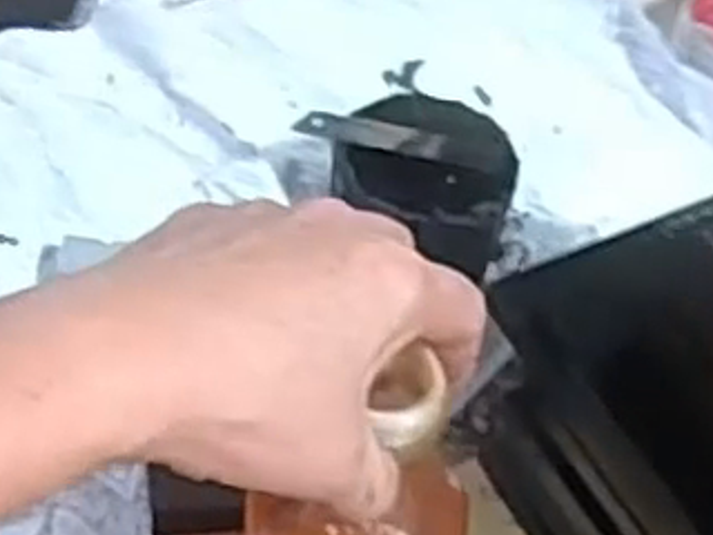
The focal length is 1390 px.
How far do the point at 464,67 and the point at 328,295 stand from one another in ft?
1.560

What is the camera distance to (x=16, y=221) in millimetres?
709

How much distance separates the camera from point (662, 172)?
2.535ft

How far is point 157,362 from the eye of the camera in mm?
321

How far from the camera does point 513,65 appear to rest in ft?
2.646

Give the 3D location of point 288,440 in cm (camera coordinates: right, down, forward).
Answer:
(-1.7, 4.3, 34.1)

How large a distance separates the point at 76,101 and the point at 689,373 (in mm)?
423

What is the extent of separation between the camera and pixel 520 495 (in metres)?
0.603

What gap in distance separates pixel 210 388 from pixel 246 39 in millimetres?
492

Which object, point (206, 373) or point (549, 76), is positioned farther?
point (549, 76)

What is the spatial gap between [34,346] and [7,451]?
0.088ft

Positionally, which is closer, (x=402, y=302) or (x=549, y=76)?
(x=402, y=302)

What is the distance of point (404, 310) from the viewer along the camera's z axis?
0.365 meters

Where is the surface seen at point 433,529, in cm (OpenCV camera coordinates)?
(2.5, 8.4, 44.4)

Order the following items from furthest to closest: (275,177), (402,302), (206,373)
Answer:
(275,177), (402,302), (206,373)

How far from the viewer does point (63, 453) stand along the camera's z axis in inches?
12.13

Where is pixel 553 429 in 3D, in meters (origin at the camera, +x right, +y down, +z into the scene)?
(0.075, 0.062, 0.534)

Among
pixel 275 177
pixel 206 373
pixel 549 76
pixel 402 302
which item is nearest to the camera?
pixel 206 373

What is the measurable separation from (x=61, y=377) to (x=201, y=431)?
40 millimetres

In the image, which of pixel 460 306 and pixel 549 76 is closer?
pixel 460 306

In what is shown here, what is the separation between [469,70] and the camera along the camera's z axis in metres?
0.803

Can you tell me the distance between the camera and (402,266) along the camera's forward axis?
0.367m

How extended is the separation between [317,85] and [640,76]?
7.57 inches
